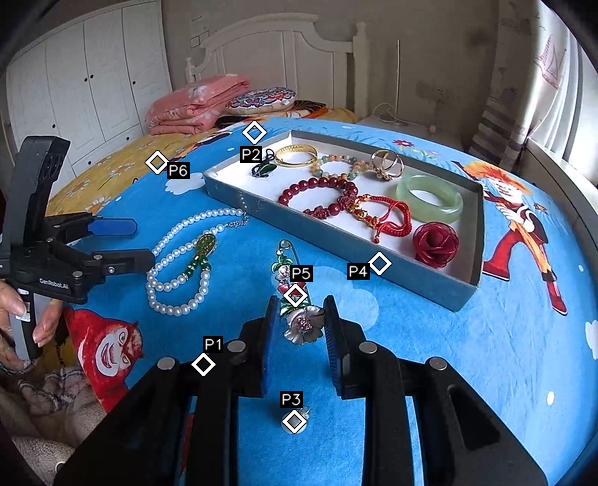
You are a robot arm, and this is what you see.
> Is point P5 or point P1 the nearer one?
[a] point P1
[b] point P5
[a] point P1
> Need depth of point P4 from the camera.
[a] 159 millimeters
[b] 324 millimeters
[a] 159 millimeters
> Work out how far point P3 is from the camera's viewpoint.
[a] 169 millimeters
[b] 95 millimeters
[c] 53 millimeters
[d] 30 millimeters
[b] 95 millimeters
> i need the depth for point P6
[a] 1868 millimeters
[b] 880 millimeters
[b] 880 millimeters
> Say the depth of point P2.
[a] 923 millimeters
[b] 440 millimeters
[b] 440 millimeters
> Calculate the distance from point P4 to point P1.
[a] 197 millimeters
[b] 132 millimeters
[b] 132 millimeters
